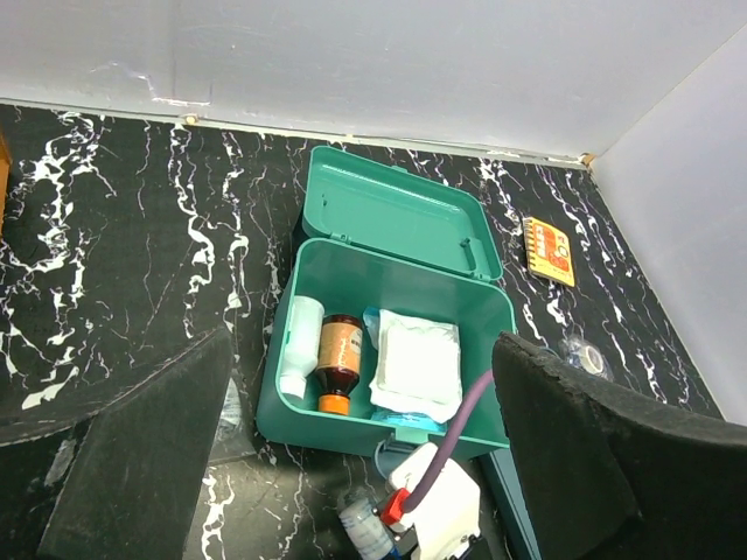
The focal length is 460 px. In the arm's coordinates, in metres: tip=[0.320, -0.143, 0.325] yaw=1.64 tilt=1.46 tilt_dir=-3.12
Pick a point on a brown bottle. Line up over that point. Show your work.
Brown bottle: pixel (339, 368)
Where the gripper would land: (228, 487)
Gap right in the picture ≈ 0.079 m
Gap up in the picture ≈ 0.104 m
Picture right, in the arm's axes = (cos(yaw), sin(yaw)) = (cos(1.64), sin(1.64)) = (-0.069, 0.998)
Picture up, in the arm's axes = (-sin(yaw), cos(yaw)) = (-0.998, -0.069)
Move = gap right × picture right + gap up × picture up = 0.079 × (-0.069, 0.998) + 0.104 × (-0.998, -0.069) = (-0.109, 0.072) m
New position = tip + move = (0.320, -0.143) + (-0.109, 0.072) = (0.211, -0.071) m
Length of the move = √((-0.109)² + 0.072²) = 0.131 m
Already lined up (within 0.02 m)? 0.131 ≥ 0.02, so no
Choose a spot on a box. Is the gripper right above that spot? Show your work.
Box: pixel (400, 242)
Where the gripper would land: (228, 487)
Gap right in the picture ≈ 0.129 m
Gap up in the picture ≈ 0.238 m
Picture right, in the arm's axes = (cos(yaw), sin(yaw)) = (cos(1.64), sin(1.64)) = (-0.069, 0.998)
Picture up, in the arm's axes = (-sin(yaw), cos(yaw)) = (-0.998, -0.069)
Move = gap right × picture right + gap up × picture up = 0.129 × (-0.069, 0.998) + 0.238 × (-0.998, -0.069) = (-0.246, 0.112) m
New position = tip + move = (0.320, -0.143) + (-0.246, 0.112) = (0.074, -0.031) m
Length of the move = √((-0.246)² + 0.112²) = 0.270 m
Lined up (within 0.02 m)? 0.270 ≥ 0.02, so no
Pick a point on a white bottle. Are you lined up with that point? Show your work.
White bottle: pixel (307, 312)
Where the gripper would land: (228, 487)
Gap right in the picture ≈ 0.044 m
Gap up in the picture ≈ 0.156 m
Picture right, in the arm's axes = (cos(yaw), sin(yaw)) = (cos(1.64), sin(1.64)) = (-0.069, 0.998)
Picture up, in the arm's axes = (-sin(yaw), cos(yaw)) = (-0.998, -0.069)
Move = gap right × picture right + gap up × picture up = 0.044 × (-0.069, 0.998) + 0.156 × (-0.998, -0.069) = (-0.159, 0.033) m
New position = tip + move = (0.320, -0.143) + (-0.159, 0.033) = (0.161, -0.110) m
Length of the move = √((-0.159)² + 0.033²) = 0.162 m
Lined up (within 0.02 m)? 0.162 ≥ 0.02, so no
